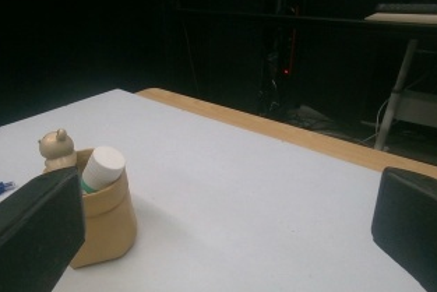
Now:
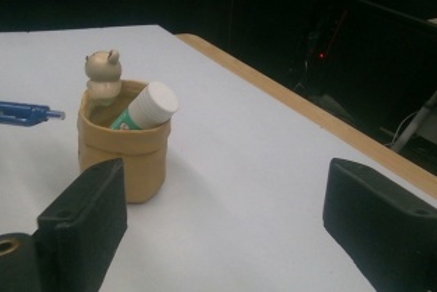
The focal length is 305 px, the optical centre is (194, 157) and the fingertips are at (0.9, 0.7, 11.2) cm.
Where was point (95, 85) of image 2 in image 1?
[52, 163]
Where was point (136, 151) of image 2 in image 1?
[96, 212]
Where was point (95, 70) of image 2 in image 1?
[48, 150]
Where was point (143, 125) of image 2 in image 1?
[97, 186]
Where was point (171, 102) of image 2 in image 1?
[116, 160]
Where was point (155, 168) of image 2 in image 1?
[122, 222]
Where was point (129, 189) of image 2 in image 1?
[102, 248]
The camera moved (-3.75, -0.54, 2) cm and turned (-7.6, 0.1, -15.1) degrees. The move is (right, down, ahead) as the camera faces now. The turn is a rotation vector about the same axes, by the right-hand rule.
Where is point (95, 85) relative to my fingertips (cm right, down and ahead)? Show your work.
Same point in image 1: (52, 163)
Lens distortion: small
With the camera's turn undone = (52, 163) rotated by (7.6, -0.1, 15.1) degrees = (58, 85)
Shift in x = 58 - 95 = -37 px
Pixels from centre = 58 - 194 = -136 px
Depth = (focal length · move right - pixels from centre · move ahead) / shift = (305 · (-3.75) - (-136) · 2) / (-37) = (-1143.75 - (-272)) / (-37) = -871.75 / (-37) = 23.6 cm
Right of the camera = (x - centre x) · depth / focal length = (95 - 194) · 23.6 / 305 = -7.7 cm
Down from the camera = (y - centre y) · depth / focal length = (85 - 157) · 23.6 / 305 = -5.6 cm
From the fingertips = (right, down, depth) - fingertips = (-7.7, -5.6, 23.6) - (0.9, 0.7, 11.2) = (-8.6, -6.3, 12.4) cm
Between the fingers? no
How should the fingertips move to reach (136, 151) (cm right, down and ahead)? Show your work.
Same point in image 1: (96, 212)
Lens distortion: small
With the camera's turn undone = (96, 212) rotated by (7.6, -0.1, 15.1) degrees = (91, 144)
Shift in x = 91 - 136 = -45 px
Pixels from centre = 91 - 194 = -103 px
Depth = (focal length · move right - pixels from centre · move ahead) / shift = (305 · (-3.75) - (-103) · 2) / (-45) = (-1143.75 - (-206)) / (-45) = -937.75 / (-45) = 20.8 cm
Right of the camera = (x - centre x) · depth / focal length = (136 - 194) · 20.8 / 305 = -4.0 cm
Down from the camera = (y - centre y) · depth / focal length = (151 - 157) · 20.8 / 305 = -0.4 cm
From the fingertips = (right, down, depth) - fingertips = (-4.0, -0.4, 20.8) - (0.9, 0.7, 11.2) = (-4.9, -1.1, 9.6) cm
Between the fingers? no
